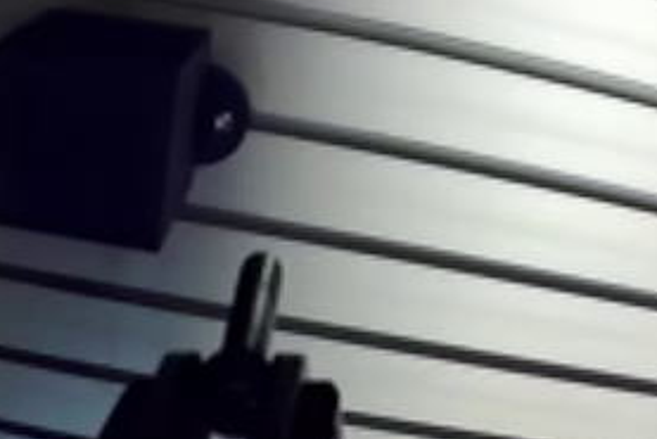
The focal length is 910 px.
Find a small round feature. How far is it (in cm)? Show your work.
Position in the image: (221, 93)
Edge pixels: (219, 159), (226, 69)
Span in pixels = √((226 - 219)² + (159 - 69)²) = 90 px
True span ≈ 4.0 cm
Distance from the camera = focal length · true span / span in pixels = 910 · 4.0 / 90 = 40.4 cm
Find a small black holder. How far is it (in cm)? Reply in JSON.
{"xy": [117, 110], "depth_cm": 31.9}
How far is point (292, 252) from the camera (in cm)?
42.7
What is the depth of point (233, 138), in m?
0.388
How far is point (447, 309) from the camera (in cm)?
44.4
